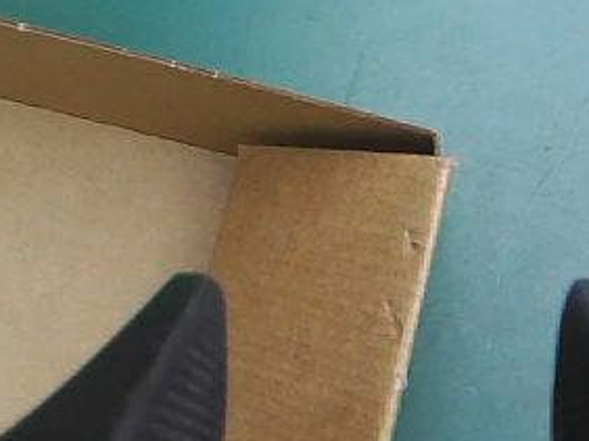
1. What's the z-distance of the surface at (120, 105) from the camera? Tell me briefly.
In this image, the depth of the surface at (120, 105) is roughly 35.8 cm.
2. Checking: how far is the surface at (120, 105) from the surface at (583, 21)? Tell me briefly.
Between the surface at (120, 105) and the surface at (583, 21), the distance is 17.8 cm.
3. What's the distance from my viewpoint to the surface at (113, 172)? Tell me briefly.
The camera is separated from the surface at (113, 172) by 39.6 cm.
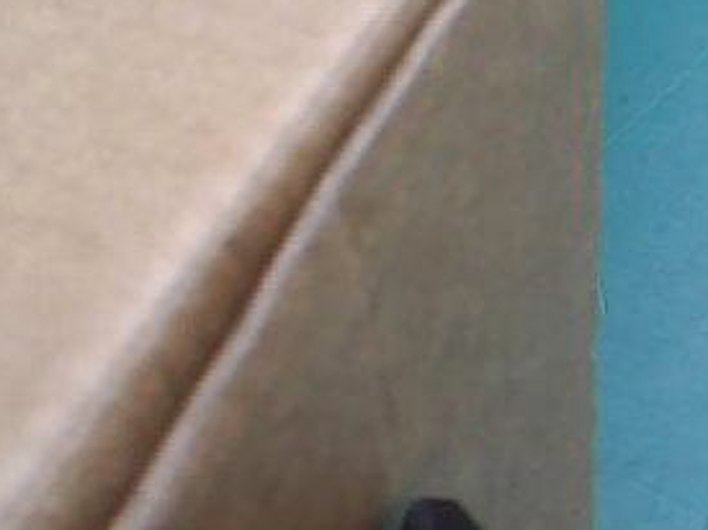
4. What's the z-distance of the surface at (305, 441) from the camera? Tell me briefly.
In this image, the depth of the surface at (305, 441) is roughly 9.2 cm.
5. Checking: how far is the surface at (209, 129) from the surface at (68, 310)? Tell me briefly.
Between the surface at (209, 129) and the surface at (68, 310), the distance is 1.7 cm.
6. What's the distance from my viewpoint to the surface at (60, 443)? Tell me briefly.
The camera is separated from the surface at (60, 443) by 7.0 cm.
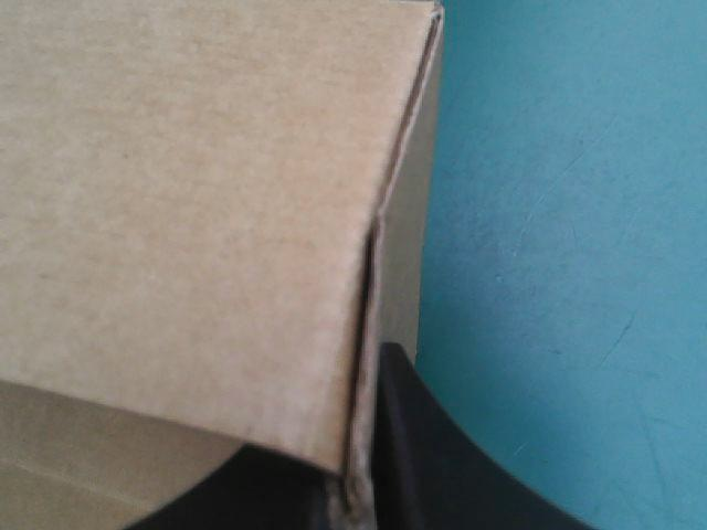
7. What's the z-distance of the cover seen at (221, 210) from the camera? Tell me briefly.
In this image, the depth of the cover seen at (221, 210) is roughly 10.1 cm.
8. Checking: how far is the surface at (497, 293) from the cover seen at (221, 210)? Tell me briefly.
Between the surface at (497, 293) and the cover seen at (221, 210), the distance is 22.8 cm.
9. What's the distance from my viewpoint to the surface at (409, 396)? Tell me briefly.
The camera is separated from the surface at (409, 396) by 9.4 cm.
